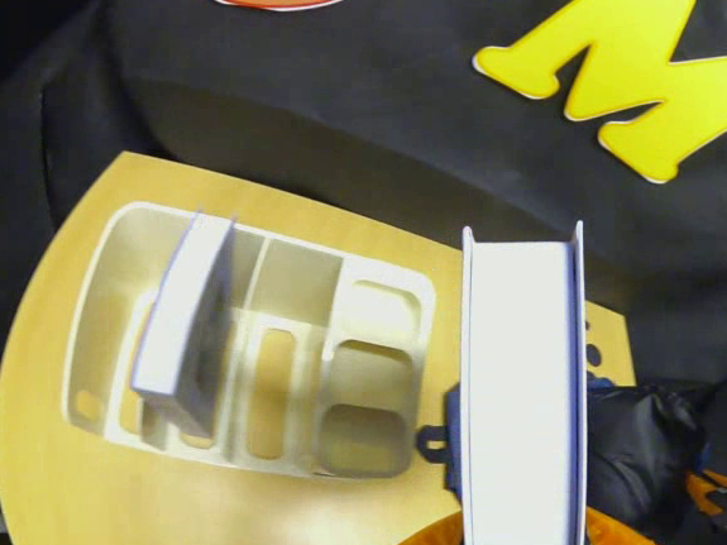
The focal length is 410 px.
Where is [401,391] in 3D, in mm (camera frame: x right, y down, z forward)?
(34, 133, 385)

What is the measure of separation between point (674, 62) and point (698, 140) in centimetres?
14.5

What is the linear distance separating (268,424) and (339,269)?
0.235 meters

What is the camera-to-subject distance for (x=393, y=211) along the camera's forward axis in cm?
67.6

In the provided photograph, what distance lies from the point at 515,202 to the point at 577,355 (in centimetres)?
53.4

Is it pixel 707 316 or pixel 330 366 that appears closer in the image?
pixel 330 366

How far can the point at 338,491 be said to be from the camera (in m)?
0.447

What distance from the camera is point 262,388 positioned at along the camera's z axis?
492 mm

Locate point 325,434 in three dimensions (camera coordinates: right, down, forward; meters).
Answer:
(-0.045, 0.164, 0.352)

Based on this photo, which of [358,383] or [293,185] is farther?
[293,185]

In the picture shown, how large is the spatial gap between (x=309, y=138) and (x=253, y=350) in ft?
1.108

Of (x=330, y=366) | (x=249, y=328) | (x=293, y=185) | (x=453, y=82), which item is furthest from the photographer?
(x=293, y=185)

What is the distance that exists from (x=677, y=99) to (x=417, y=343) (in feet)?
1.530

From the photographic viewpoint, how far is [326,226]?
2.209ft

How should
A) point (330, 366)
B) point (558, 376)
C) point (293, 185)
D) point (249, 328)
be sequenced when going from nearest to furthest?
point (558, 376), point (330, 366), point (249, 328), point (293, 185)

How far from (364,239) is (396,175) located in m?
0.140

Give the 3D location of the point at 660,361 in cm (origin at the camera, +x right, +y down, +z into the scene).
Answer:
(73.6, 23.8, 78.3)

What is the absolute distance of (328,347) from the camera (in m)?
0.380

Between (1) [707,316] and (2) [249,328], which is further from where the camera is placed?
(1) [707,316]

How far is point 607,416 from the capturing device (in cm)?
43.0

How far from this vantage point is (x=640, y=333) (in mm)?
797

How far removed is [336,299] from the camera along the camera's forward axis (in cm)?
40.1

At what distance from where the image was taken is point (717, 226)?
471 mm
